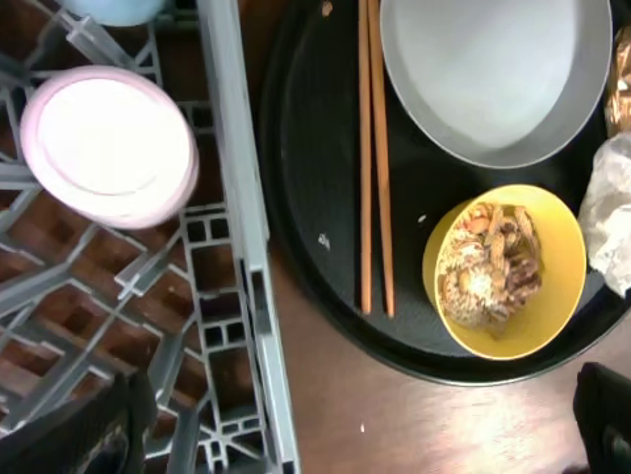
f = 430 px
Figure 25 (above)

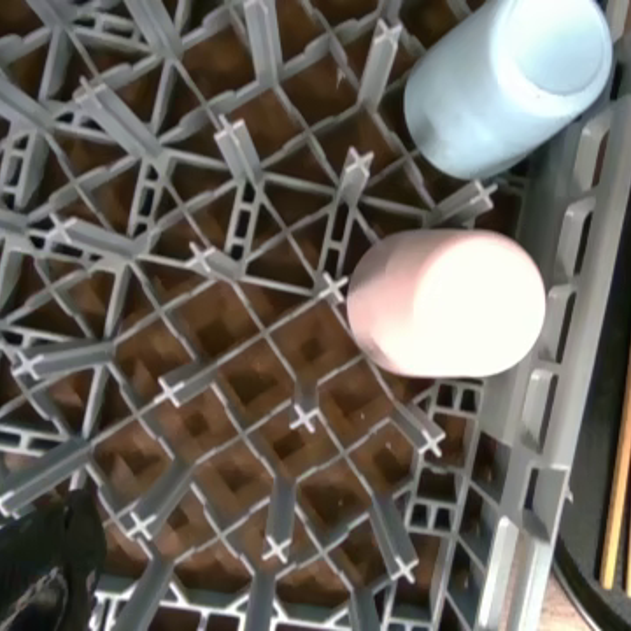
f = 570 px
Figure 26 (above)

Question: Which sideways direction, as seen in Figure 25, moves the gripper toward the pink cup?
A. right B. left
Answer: B

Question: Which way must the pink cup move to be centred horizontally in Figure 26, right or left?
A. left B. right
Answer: A

